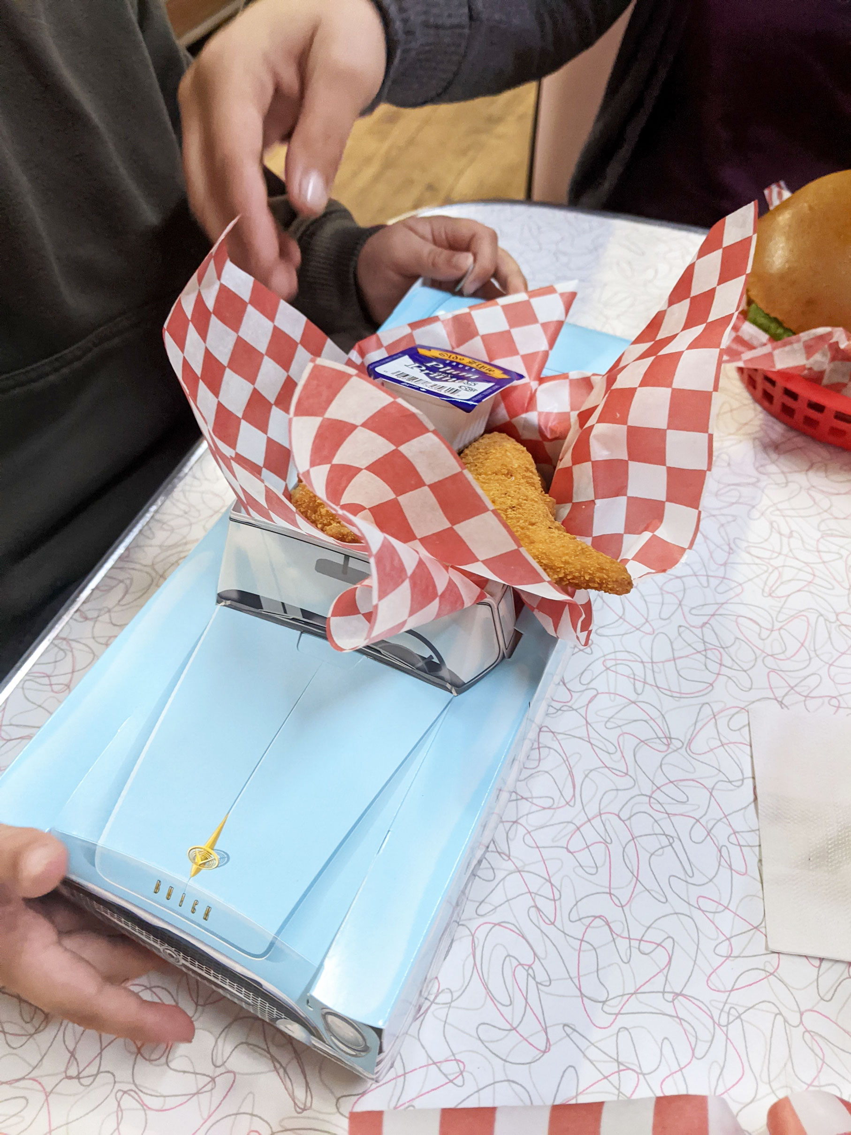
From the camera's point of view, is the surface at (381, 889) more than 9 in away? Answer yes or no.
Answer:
Yes
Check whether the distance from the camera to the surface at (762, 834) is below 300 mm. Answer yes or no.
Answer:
No
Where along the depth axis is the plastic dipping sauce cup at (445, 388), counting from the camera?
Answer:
38 cm
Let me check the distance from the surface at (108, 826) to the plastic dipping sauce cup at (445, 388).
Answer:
20 cm
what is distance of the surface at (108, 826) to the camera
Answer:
32 cm
